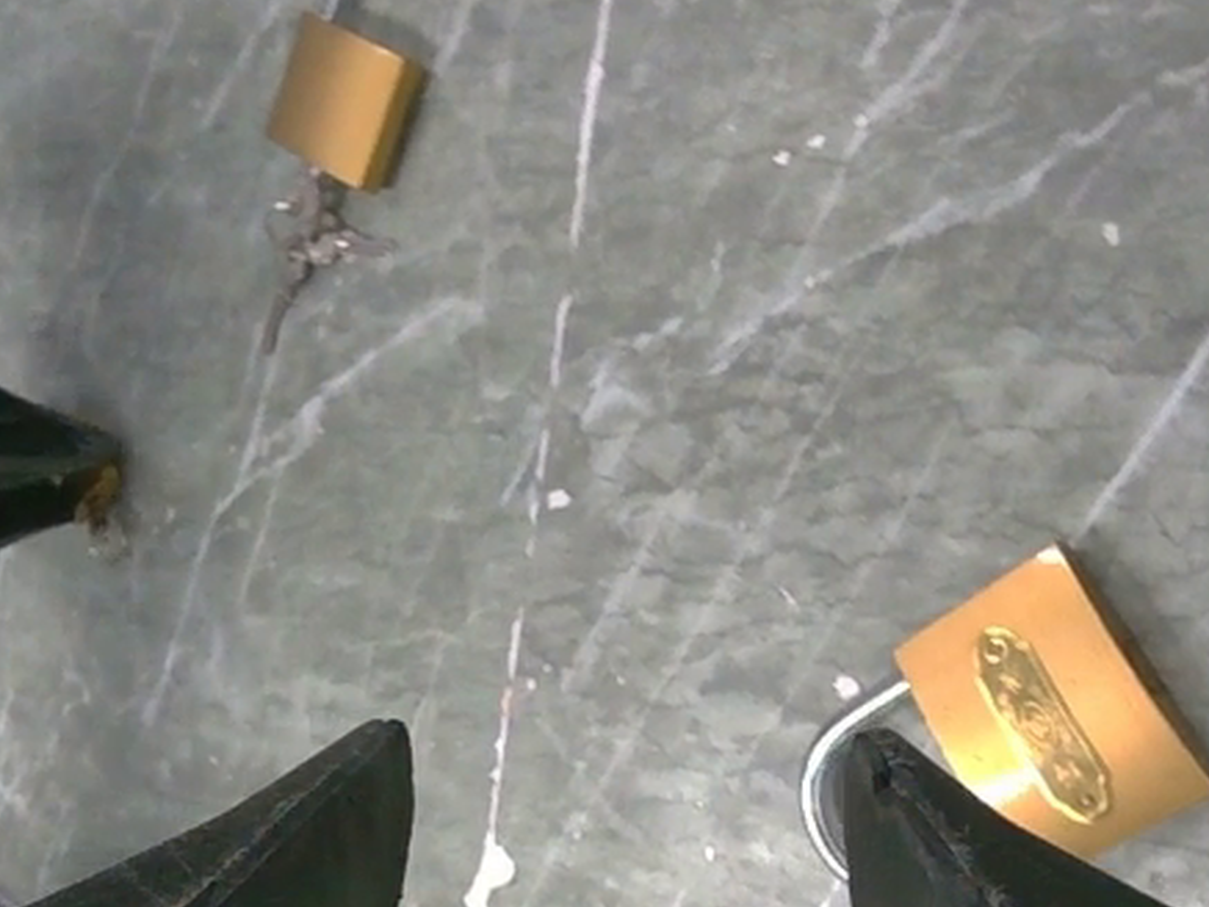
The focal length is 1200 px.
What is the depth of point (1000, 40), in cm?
29.4
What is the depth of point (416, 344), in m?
0.409
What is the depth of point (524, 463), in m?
0.386
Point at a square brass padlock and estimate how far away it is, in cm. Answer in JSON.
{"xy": [1055, 725], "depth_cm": 27.9}
